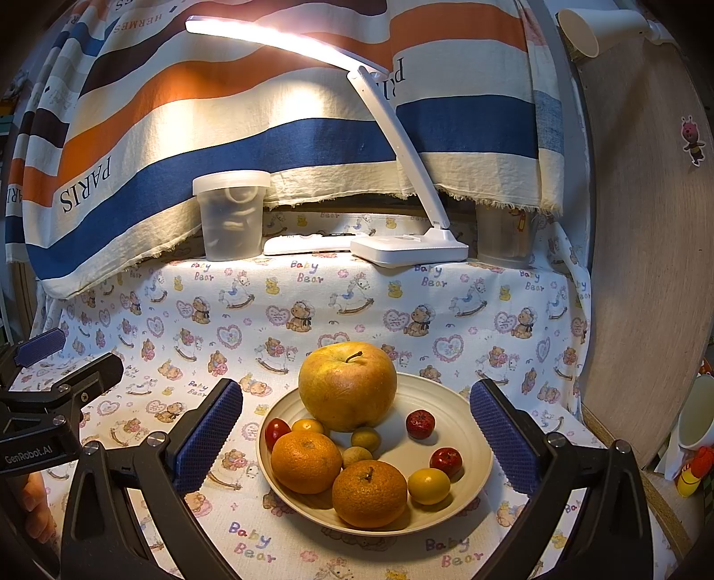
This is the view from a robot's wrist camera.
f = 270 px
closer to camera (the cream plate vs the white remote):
The cream plate.
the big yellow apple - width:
3.3 in.
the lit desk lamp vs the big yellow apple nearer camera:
The big yellow apple.
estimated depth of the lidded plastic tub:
11.4 in.
